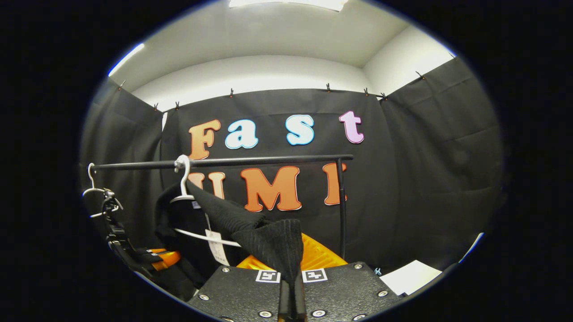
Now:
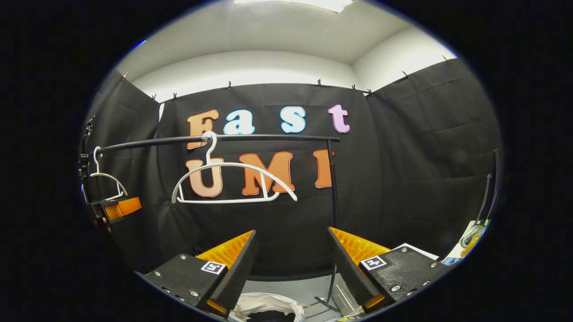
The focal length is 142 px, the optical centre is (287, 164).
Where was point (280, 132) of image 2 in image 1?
[286, 144]
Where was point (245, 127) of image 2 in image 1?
[247, 138]
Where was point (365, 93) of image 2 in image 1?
[379, 97]
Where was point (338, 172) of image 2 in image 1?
[349, 187]
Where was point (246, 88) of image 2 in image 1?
[249, 96]
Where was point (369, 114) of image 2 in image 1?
[384, 121]
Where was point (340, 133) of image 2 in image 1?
[353, 143]
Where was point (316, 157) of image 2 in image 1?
[326, 172]
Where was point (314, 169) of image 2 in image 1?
[323, 184]
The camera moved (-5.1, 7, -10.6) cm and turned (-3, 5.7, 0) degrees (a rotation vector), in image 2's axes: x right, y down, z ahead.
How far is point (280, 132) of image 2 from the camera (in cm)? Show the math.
Match in image 1: (286, 144)
Lens distortion: small
With the camera's turn undone = (286, 144) rotated by (3, -5.7, 0) degrees = (272, 136)
Shift in x = 272 − 280 = -8 px, too small to triangulate
Estimated depth ≈ 106.9 cm
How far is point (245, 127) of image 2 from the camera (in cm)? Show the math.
Match in image 1: (247, 138)
Lens distortion: too large to triangulate
Estimated depth ≈ 104.3 cm
